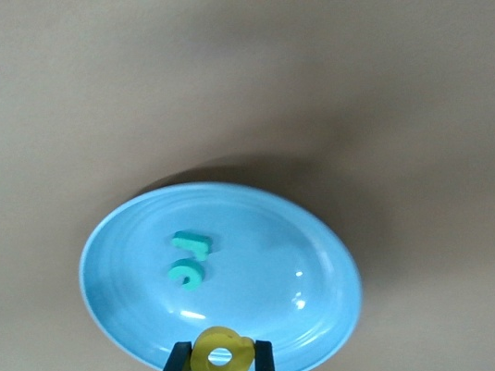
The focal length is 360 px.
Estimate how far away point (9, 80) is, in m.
0.20
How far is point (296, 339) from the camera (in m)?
0.29
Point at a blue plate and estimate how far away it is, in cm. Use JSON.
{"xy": [281, 284], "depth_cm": 26.3}
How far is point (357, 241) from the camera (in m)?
0.24
